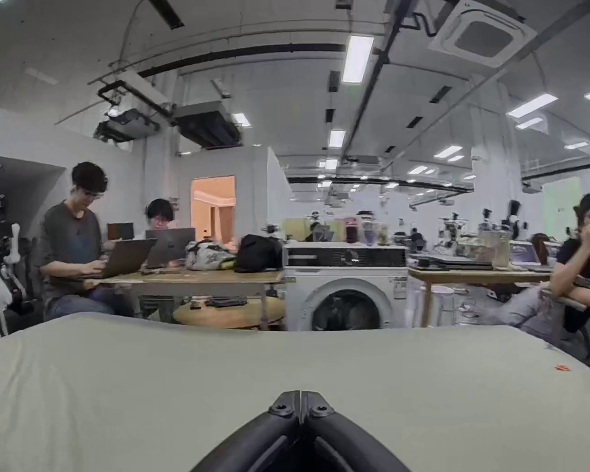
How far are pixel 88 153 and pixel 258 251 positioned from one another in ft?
17.216

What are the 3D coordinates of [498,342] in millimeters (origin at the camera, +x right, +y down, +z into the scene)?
(686, 325, 643)

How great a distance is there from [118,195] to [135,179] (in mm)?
663

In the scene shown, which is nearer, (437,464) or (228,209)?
(437,464)

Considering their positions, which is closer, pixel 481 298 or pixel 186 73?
pixel 481 298

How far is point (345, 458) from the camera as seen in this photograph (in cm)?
6.0

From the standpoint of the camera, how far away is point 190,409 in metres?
0.396

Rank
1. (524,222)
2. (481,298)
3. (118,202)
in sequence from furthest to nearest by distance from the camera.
1. (118,202)
2. (481,298)
3. (524,222)

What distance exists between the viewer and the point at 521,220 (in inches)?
114.70

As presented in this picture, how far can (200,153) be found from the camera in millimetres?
6158

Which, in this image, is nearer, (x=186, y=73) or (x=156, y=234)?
(x=156, y=234)

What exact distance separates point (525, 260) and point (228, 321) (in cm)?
196.7

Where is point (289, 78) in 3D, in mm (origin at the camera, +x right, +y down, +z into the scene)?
(-165, -4255, 6312)

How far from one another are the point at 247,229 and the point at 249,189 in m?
0.946

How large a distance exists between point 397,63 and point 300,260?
20.948 ft

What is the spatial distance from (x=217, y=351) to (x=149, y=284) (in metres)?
0.521

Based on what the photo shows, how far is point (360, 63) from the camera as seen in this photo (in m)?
3.267

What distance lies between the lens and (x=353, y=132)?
21.881 feet

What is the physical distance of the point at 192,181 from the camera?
20.146ft

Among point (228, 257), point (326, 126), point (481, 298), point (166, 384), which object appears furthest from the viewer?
point (326, 126)

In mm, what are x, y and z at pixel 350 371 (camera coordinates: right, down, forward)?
(137, 327, 569)

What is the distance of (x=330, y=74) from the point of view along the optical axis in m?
6.143

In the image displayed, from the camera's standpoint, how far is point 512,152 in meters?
4.829
